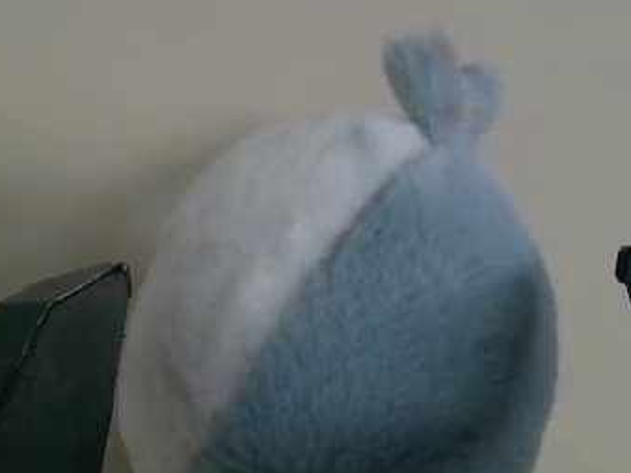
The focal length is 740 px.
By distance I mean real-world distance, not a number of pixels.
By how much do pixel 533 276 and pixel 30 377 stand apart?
63mm

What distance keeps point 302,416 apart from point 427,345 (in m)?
0.017

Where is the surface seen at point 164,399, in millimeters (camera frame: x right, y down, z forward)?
(-19, 20, 92)

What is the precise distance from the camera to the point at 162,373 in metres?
0.093

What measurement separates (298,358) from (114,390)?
0.93 inches

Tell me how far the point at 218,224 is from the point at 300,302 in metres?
0.017

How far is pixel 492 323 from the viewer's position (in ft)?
0.303

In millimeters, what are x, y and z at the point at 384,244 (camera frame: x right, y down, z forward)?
(8, 1, 90)

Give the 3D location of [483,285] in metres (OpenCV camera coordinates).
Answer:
(0.021, 0.006, 0.092)

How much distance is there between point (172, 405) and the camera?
91 millimetres

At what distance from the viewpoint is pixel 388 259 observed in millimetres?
89

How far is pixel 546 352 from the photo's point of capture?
9.9 centimetres

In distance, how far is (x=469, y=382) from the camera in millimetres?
90

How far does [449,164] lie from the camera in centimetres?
9.6

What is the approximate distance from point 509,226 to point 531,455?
30 millimetres

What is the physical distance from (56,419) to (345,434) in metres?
0.032

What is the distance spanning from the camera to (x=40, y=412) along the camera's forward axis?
0.235 feet

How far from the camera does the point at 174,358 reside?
92 millimetres
